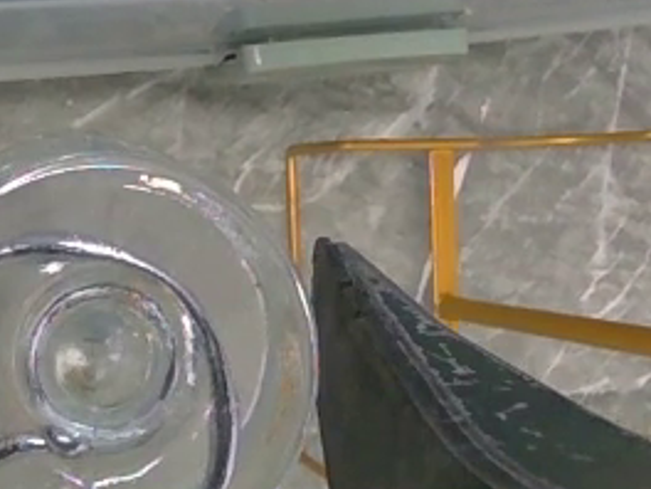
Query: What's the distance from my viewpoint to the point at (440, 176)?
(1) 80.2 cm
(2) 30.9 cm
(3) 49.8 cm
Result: 3
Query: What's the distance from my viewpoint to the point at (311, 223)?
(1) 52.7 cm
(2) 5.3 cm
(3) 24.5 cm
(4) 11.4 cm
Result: 1
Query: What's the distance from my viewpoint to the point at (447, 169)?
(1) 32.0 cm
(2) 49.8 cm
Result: 2
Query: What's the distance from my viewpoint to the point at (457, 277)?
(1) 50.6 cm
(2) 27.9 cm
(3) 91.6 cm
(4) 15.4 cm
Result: 1
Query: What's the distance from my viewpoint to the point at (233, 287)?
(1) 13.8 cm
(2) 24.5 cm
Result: 1
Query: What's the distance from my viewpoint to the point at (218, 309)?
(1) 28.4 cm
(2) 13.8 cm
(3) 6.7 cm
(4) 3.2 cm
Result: 2
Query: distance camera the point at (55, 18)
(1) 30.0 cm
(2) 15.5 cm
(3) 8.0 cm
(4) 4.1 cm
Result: 1
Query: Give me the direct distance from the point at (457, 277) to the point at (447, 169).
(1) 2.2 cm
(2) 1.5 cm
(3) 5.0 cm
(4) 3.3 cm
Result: 3
